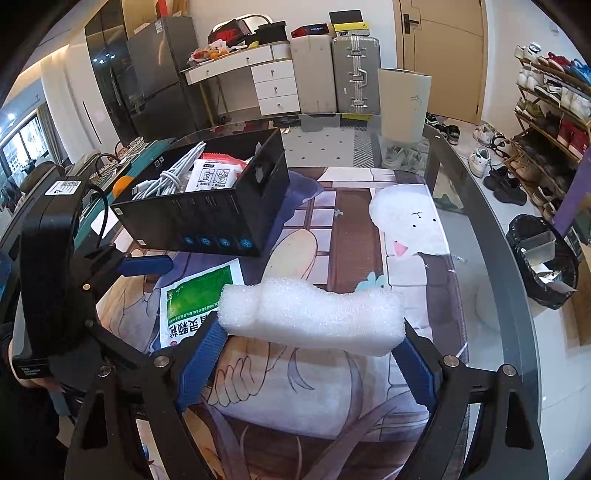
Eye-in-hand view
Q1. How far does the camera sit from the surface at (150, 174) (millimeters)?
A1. 231

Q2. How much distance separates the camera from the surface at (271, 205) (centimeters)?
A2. 21.1

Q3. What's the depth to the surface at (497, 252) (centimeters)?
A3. 17.1

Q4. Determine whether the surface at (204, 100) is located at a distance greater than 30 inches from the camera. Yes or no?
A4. Yes.

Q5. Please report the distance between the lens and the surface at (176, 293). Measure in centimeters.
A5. 18.2

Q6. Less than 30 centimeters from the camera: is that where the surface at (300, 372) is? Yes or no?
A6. Yes.

